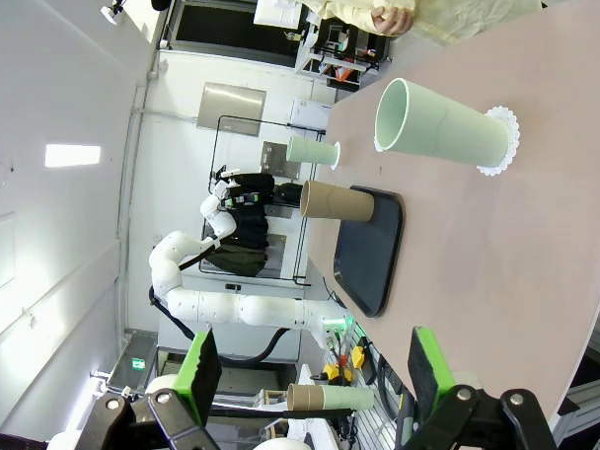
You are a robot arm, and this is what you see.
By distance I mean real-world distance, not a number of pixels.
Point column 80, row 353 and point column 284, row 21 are 381 cm apart.
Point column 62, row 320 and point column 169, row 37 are 369 cm apart.
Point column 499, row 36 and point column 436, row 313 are 43 cm apart.
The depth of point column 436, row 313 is 51 cm.
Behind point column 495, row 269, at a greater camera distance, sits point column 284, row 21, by 251 cm.
